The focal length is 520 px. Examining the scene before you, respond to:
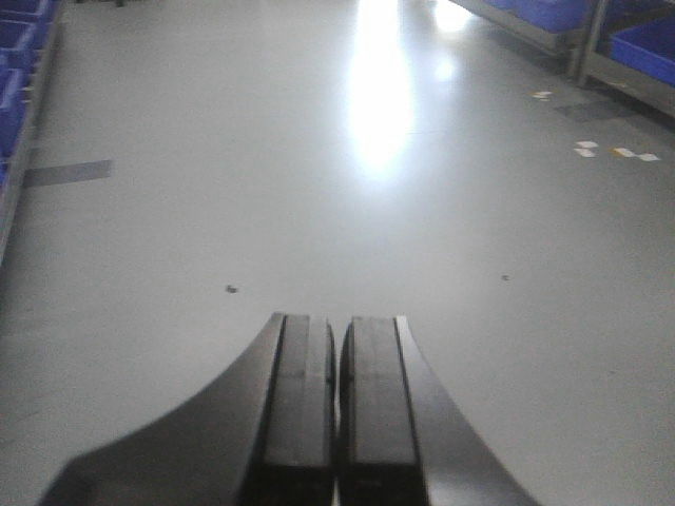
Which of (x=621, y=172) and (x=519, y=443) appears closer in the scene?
(x=519, y=443)

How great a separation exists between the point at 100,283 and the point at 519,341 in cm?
112.1

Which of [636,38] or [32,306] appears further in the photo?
[636,38]

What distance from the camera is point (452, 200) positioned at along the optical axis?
5.908ft

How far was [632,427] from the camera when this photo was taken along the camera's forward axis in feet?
3.660

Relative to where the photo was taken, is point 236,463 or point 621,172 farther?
point 621,172

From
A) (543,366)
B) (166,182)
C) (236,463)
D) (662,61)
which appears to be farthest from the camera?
(662,61)

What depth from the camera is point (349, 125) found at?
2224 mm

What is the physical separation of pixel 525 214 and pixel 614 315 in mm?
466

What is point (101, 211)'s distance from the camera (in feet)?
5.605

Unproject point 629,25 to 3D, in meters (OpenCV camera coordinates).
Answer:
(1.463, -0.983, 2.524)

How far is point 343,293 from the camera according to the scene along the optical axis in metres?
1.433

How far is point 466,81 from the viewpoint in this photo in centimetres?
261.1

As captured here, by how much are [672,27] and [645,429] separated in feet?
6.838

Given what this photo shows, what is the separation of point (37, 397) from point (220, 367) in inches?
15.72

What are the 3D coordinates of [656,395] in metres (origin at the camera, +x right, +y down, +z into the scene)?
(0.744, 0.373, 1.177)

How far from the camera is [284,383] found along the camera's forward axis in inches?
3.81

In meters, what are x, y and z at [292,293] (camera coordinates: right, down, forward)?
(-0.089, 0.175, 1.429)

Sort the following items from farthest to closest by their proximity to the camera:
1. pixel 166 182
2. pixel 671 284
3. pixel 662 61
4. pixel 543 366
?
pixel 662 61
pixel 166 182
pixel 671 284
pixel 543 366

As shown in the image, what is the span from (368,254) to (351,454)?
148.8 cm

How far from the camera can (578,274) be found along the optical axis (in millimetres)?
1508

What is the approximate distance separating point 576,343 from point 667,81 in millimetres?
1551

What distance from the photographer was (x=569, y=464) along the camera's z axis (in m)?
1.050
